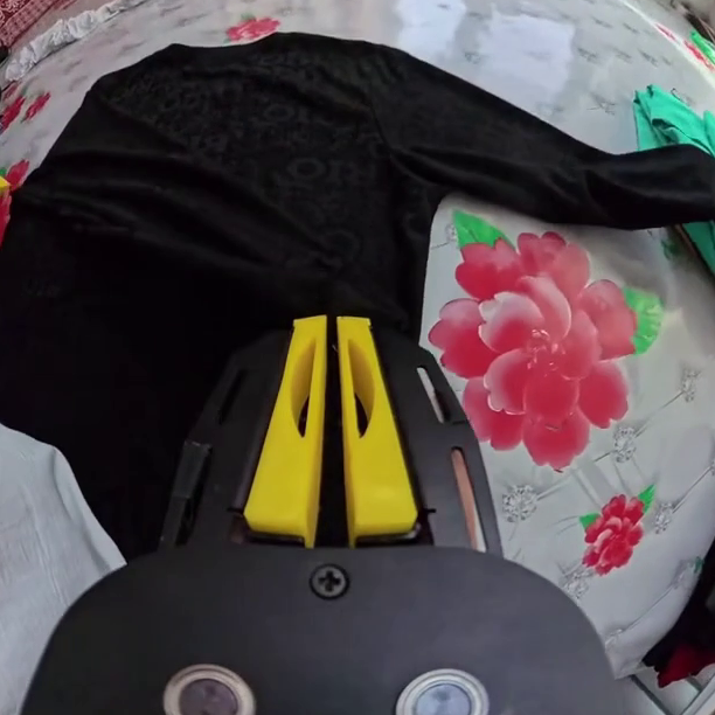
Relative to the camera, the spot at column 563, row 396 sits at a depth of 23.2 centimetres.
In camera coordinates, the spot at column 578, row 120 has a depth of 26.8 centimetres.
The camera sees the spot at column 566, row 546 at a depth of 21.8 centimetres.
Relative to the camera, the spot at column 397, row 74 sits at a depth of 26.7 centimetres.
